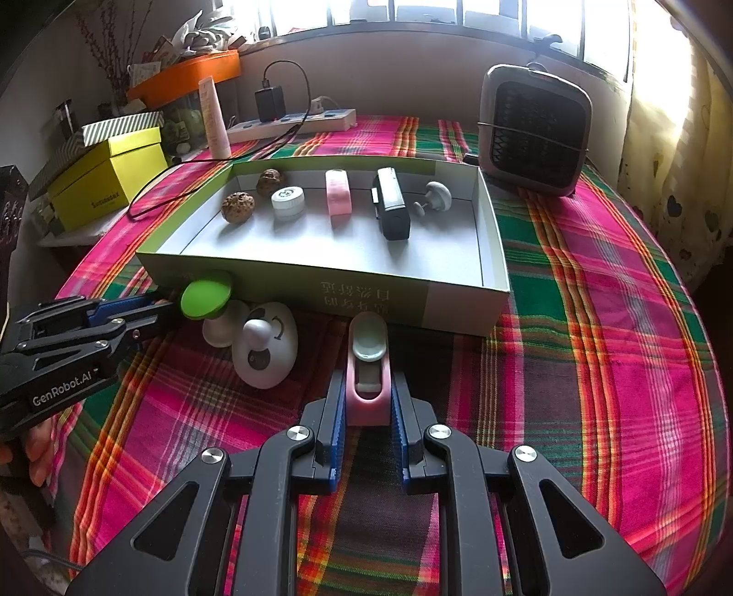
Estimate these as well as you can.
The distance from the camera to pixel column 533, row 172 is 23 cm.
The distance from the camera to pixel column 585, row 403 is 11 cm.
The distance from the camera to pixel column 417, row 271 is 17 cm.
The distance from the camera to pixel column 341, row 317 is 15 cm.
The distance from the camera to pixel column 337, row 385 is 11 cm.
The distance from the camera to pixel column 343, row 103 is 51 cm.
